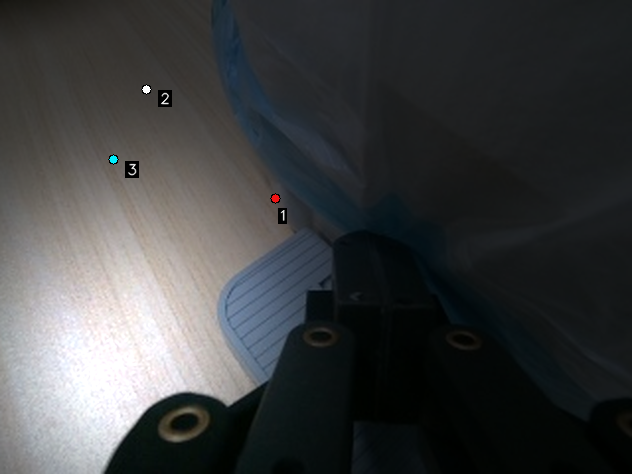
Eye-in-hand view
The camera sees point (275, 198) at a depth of 143 mm.
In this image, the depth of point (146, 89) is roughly 171 mm.
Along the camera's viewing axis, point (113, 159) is 149 mm out.
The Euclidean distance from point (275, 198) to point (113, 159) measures 59 mm.
